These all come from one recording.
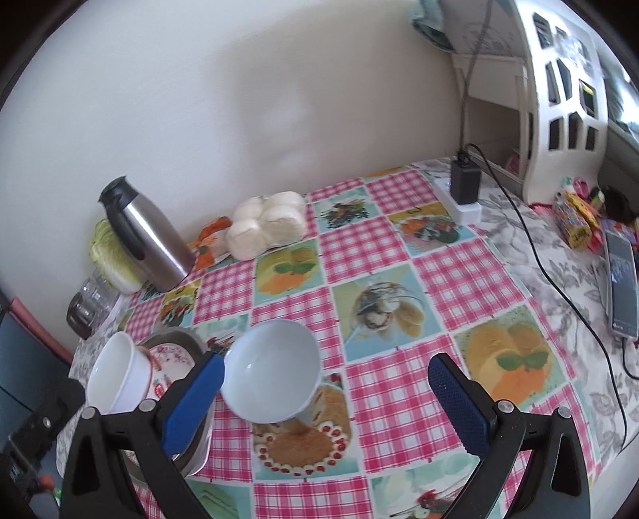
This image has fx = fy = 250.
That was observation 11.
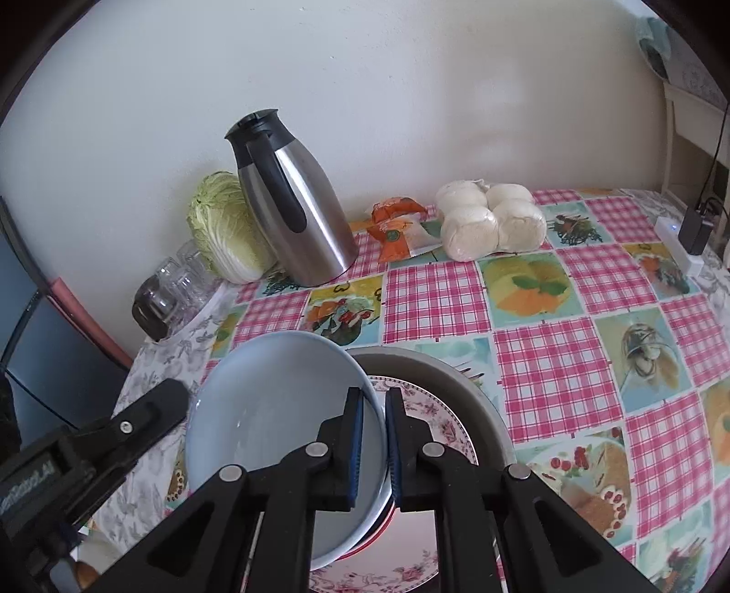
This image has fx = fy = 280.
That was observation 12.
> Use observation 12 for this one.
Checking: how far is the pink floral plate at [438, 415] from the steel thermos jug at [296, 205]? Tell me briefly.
About 10.4 inches.
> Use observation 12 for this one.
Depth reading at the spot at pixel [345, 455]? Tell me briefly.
3.0 inches.
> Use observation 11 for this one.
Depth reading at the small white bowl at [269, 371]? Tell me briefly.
That's 10.1 inches.
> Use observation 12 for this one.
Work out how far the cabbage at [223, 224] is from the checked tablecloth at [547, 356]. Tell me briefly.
Around 18.7 inches.
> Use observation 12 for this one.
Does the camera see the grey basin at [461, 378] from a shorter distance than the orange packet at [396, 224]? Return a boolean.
True
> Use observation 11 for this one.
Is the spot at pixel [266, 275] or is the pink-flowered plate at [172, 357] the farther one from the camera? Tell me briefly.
the spot at pixel [266, 275]
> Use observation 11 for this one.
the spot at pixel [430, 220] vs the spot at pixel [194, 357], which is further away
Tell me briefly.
The spot at pixel [430, 220] is more distant.
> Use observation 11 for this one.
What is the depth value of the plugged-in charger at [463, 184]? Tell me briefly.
It's about 12.1 inches away.
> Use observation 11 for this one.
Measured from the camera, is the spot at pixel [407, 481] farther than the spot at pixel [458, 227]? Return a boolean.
False
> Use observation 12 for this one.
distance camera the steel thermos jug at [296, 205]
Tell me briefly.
11.6 inches.
